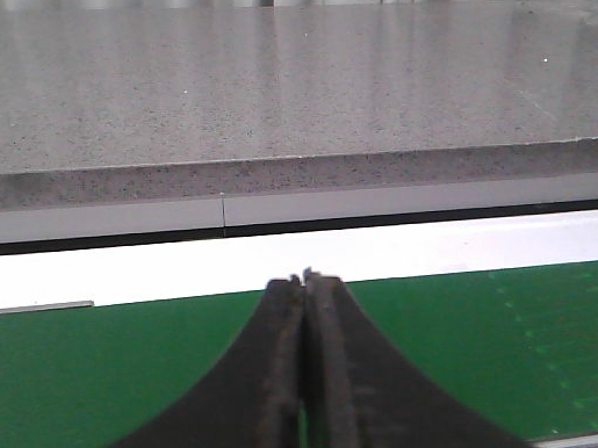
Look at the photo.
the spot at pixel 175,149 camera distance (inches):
23
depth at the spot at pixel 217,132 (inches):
24
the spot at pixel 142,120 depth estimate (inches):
25
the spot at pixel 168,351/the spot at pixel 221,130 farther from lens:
spot at pixel 221,130
